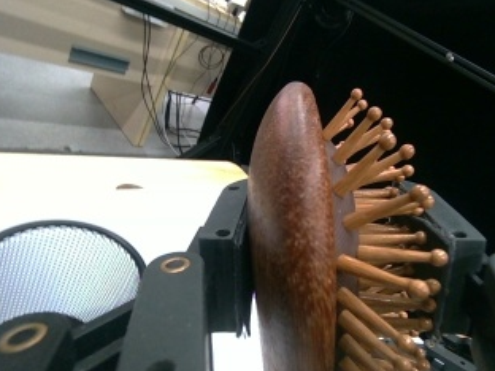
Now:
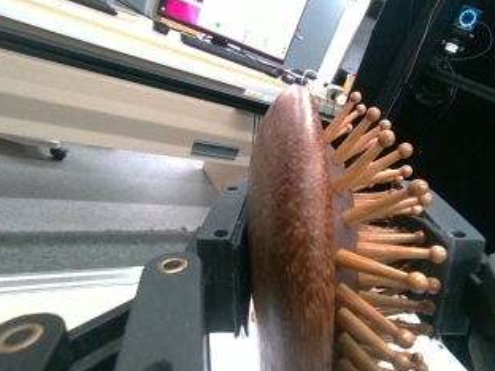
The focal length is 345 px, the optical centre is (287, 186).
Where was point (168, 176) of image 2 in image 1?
[46, 92]
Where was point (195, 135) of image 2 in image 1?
[74, 39]
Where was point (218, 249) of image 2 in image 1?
on the gripper
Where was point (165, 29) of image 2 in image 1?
out of view
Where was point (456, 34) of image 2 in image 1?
out of view
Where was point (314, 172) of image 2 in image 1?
moved
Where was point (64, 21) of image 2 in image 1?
out of view
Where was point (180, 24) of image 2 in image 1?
out of view
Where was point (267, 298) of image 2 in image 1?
on the gripper
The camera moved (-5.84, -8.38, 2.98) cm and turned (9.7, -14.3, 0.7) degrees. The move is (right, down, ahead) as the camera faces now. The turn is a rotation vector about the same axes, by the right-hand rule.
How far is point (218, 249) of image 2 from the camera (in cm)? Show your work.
Same point in image 1: it moves with the camera, so can't triangulate
Depth ≈ 8.0 cm
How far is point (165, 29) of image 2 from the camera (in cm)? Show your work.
Same point in image 1: out of view, so can't triangulate
Depth ≈ 131.1 cm
